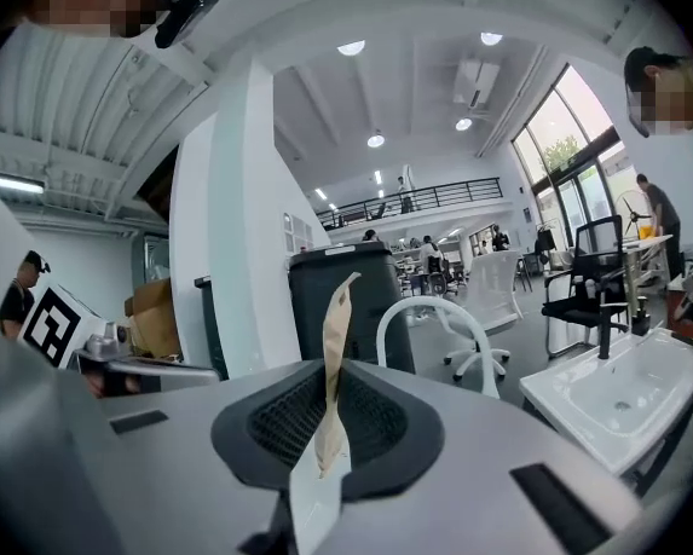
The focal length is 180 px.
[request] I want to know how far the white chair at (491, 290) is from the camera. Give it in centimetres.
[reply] 105.2 centimetres.
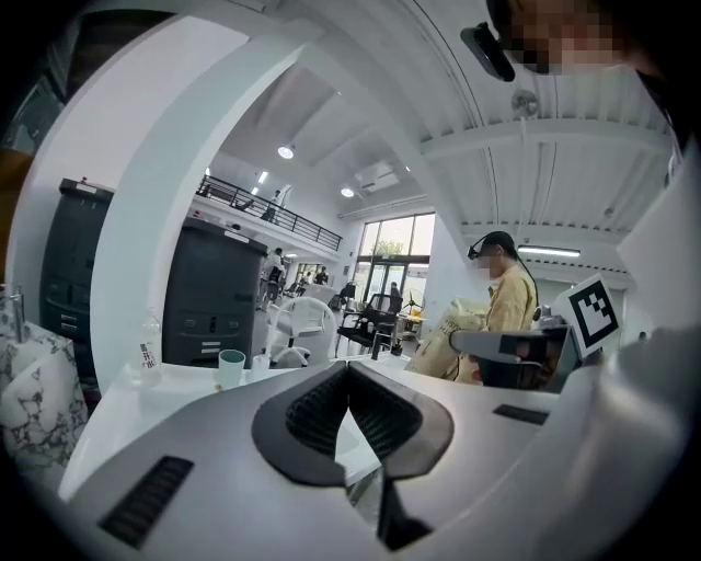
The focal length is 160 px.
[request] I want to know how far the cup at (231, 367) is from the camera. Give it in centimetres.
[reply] 38.7 centimetres.
